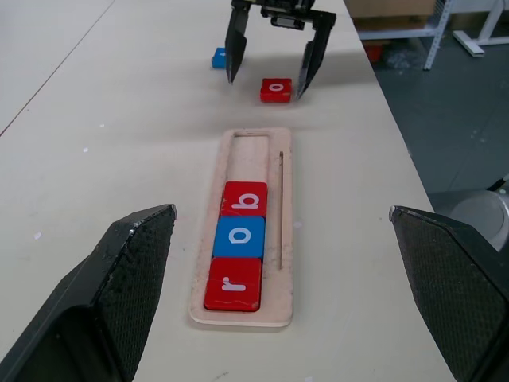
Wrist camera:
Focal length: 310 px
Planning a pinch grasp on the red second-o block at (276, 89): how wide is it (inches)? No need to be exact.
1 in
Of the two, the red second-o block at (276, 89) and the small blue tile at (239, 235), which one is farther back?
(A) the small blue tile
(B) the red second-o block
(B)
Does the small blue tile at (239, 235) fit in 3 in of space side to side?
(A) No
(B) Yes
(B)
